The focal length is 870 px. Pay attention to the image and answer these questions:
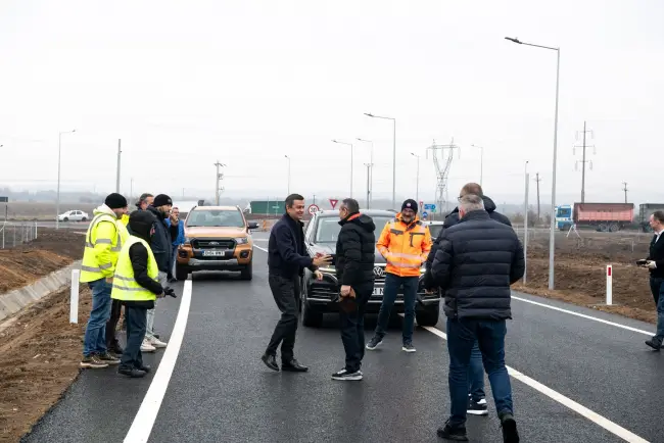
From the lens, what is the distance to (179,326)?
1298 cm

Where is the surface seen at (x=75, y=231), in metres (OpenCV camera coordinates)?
(-17.91, 0.68, 60.56)

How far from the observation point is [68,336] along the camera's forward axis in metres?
11.6

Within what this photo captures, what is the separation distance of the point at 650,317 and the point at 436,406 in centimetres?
907

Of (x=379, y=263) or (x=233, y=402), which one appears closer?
(x=233, y=402)

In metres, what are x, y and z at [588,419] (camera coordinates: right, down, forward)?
(2.14, 1.64, 7.22)

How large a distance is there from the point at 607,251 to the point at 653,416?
4027 cm

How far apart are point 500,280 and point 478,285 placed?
0.18 meters

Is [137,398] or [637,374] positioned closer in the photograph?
[137,398]

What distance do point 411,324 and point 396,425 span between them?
148 inches

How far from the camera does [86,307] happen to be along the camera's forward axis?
15.5 metres

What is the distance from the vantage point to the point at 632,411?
754 cm

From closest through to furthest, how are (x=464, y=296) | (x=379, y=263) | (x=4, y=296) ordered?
(x=464, y=296) < (x=379, y=263) < (x=4, y=296)

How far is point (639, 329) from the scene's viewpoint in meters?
13.6

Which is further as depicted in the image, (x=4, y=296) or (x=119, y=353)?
(x=4, y=296)

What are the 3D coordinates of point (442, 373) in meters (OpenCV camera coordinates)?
(1.19, 1.62, 9.30)

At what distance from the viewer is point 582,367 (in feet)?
32.0

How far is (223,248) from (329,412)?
1450 cm

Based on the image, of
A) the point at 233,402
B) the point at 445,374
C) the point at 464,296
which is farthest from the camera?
the point at 445,374

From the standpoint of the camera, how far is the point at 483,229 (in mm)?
6496

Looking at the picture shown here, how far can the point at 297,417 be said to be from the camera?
7.12 meters

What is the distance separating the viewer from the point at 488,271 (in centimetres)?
645

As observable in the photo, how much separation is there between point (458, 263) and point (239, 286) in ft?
46.7
